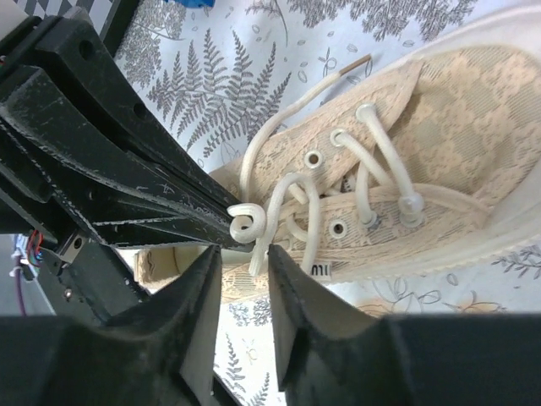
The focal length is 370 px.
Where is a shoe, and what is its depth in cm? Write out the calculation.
Pixel: (438, 168)
Opposite edges: (386, 68), (447, 268)
Size in the image = sqrt((447 - 386)**2 + (268 - 68)**2) = 209 px
Actual size ~ 9.0 cm
Depth = focal length * actual size / size in the image = 370 * 9.0 / 209 = 15.9 cm
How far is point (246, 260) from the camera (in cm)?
18.9
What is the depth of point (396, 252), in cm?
15.4
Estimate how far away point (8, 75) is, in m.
0.13
